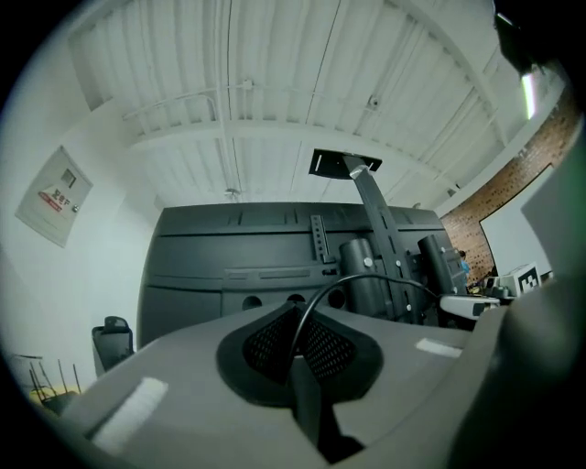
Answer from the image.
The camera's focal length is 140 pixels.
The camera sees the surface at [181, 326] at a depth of 220 millimeters.
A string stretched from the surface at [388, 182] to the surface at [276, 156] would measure 1879 millimeters.
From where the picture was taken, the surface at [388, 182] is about 1989 millimeters away.
